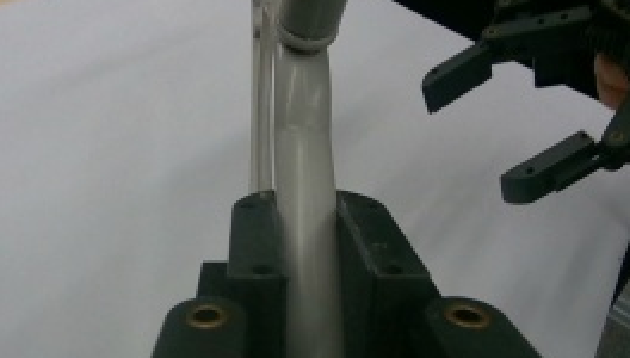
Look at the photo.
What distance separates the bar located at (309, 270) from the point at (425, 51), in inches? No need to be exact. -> Around 19 in
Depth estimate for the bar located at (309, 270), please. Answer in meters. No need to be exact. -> Around 0.10 m
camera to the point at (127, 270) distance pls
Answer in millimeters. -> Around 274 mm
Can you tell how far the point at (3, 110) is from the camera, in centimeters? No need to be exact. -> Around 33 cm
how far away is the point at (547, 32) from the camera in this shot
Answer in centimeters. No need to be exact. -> Around 27 cm
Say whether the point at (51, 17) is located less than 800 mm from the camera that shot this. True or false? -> True
